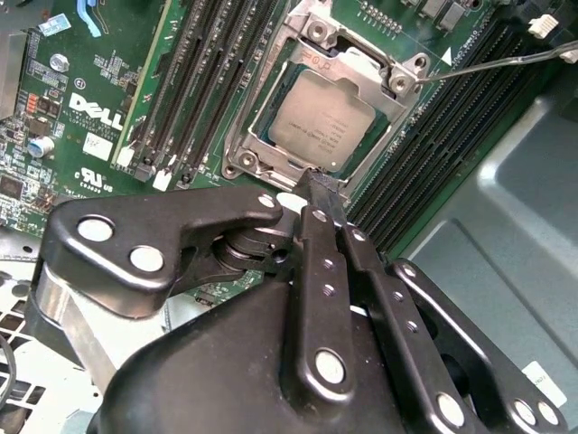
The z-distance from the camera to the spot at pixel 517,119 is 7.4 inches.
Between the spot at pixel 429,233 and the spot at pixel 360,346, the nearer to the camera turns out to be the spot at pixel 360,346.
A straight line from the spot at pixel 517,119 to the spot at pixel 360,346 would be 6.7 inches long.
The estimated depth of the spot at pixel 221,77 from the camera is 6.6 inches.
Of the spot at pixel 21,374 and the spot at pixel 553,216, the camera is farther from the spot at pixel 21,374.
